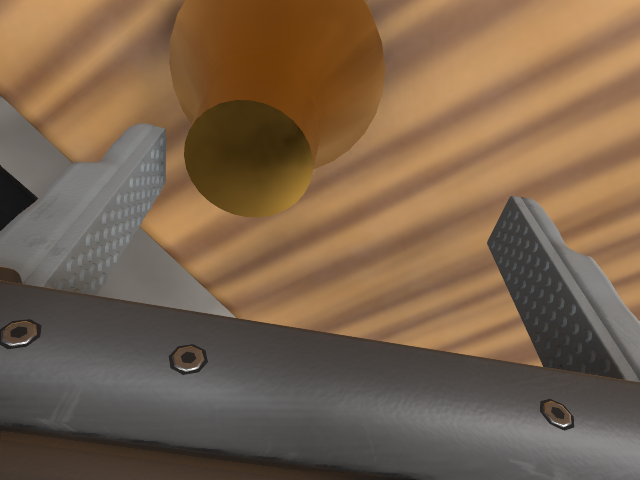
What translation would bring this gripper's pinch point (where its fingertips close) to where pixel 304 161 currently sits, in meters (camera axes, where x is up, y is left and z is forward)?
(0.005, 0.010, -0.023)

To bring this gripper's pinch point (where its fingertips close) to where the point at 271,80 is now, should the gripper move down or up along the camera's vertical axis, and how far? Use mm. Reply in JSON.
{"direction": "up", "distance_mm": 29}

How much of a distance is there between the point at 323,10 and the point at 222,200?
78 mm

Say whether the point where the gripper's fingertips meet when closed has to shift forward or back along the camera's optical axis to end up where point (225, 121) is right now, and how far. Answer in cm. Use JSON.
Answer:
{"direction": "back", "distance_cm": 2.9}

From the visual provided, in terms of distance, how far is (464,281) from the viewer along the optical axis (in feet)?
0.97

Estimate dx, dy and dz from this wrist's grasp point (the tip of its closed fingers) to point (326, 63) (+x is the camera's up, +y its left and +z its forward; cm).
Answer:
(4.2, 0.4, 0.3)

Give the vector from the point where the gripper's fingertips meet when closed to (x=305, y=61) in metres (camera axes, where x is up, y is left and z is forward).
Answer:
(0.040, 0.010, -0.003)

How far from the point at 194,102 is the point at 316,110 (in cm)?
4.6

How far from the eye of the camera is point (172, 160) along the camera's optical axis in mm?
251

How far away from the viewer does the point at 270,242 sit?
0.924 ft

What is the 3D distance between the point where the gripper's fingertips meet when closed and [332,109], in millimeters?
28

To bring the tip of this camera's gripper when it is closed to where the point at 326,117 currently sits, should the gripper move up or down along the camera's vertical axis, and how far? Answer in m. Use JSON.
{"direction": "up", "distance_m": 0.024}

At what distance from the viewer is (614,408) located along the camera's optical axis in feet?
0.22

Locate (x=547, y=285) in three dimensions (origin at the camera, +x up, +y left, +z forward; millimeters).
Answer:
(-12, -60, 122)

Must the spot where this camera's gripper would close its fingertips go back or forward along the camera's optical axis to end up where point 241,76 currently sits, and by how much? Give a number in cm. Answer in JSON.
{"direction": "back", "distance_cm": 1.9}

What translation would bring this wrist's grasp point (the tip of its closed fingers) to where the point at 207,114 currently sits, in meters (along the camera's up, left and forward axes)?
(0.016, 0.035, -0.030)

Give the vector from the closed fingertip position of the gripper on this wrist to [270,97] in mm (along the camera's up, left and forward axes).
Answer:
(21, 19, -28)

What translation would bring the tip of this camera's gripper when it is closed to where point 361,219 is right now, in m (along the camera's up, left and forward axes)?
(-0.005, -0.018, 0.119)

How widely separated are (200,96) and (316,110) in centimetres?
4.0

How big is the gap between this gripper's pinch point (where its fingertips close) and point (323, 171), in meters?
0.10
